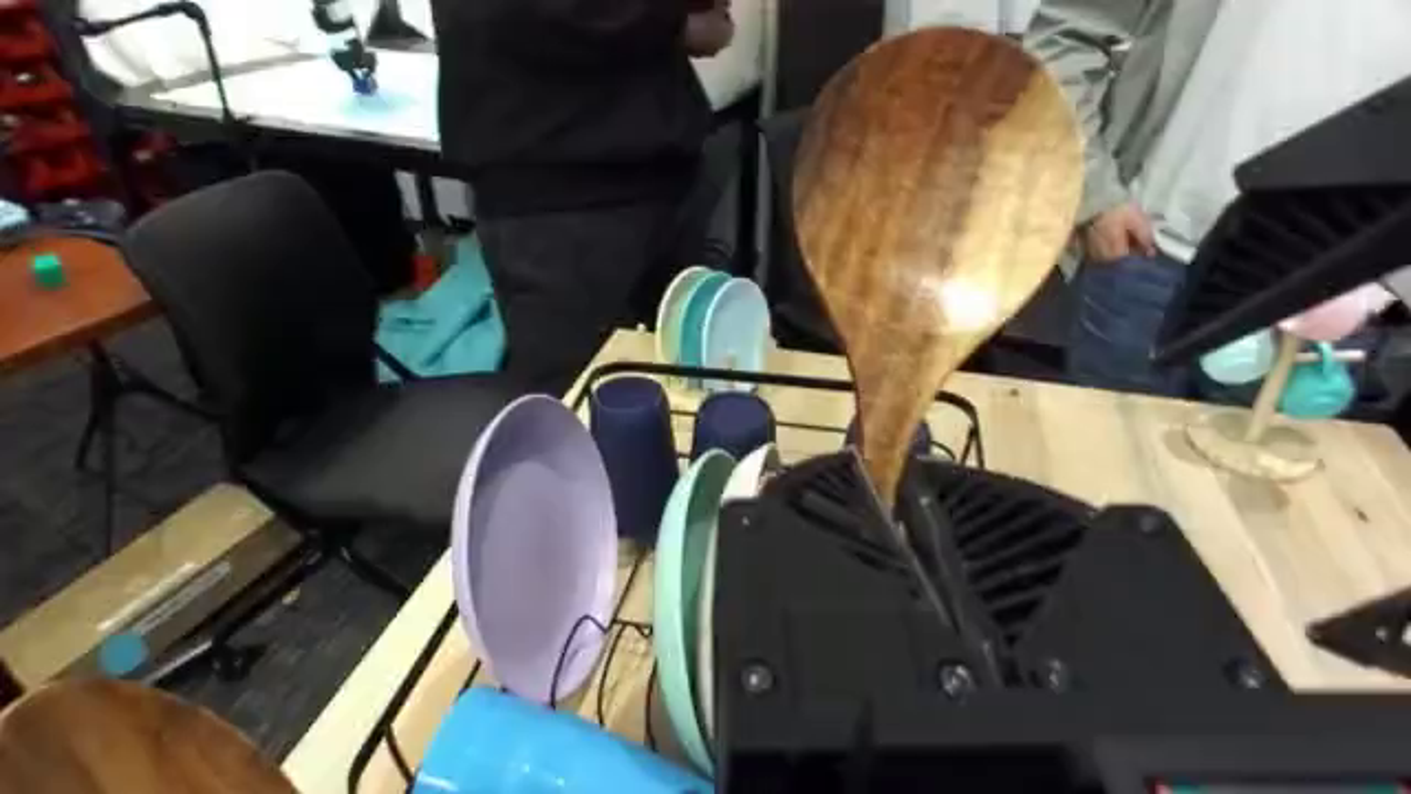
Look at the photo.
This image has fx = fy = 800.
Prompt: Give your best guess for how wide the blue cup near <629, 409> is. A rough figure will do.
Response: Somewhere near 5 cm.

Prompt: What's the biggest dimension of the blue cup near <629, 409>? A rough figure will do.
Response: My estimate is 13 cm.

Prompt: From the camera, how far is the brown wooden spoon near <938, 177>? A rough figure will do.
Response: Estimated at 20 cm.

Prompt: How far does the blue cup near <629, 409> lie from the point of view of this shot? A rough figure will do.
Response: 55 cm, roughly.

